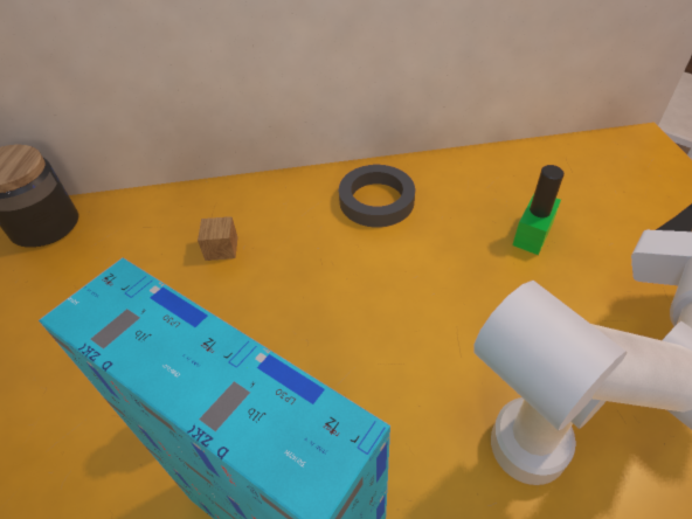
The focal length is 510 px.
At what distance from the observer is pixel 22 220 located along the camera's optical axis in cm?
68.3

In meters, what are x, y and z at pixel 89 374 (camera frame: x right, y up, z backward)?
(-0.142, -0.064, -0.305)

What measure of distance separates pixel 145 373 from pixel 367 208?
0.49m

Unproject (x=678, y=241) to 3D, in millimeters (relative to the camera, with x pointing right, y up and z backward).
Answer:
(318, 17, -462)

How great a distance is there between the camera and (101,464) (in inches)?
20.79

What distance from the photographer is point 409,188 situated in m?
0.74

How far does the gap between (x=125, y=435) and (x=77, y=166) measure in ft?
1.34

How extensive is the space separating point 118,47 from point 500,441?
0.62 meters

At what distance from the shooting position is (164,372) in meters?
0.25

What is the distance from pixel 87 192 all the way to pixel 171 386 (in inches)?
25.34

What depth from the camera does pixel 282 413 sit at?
0.24 meters

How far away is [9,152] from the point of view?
2.237 feet

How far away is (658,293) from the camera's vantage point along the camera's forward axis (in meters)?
0.62

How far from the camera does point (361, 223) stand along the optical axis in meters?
0.72

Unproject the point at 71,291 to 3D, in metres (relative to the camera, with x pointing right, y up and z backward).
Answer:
(-0.337, -0.039, -0.673)

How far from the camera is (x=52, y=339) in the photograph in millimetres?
627
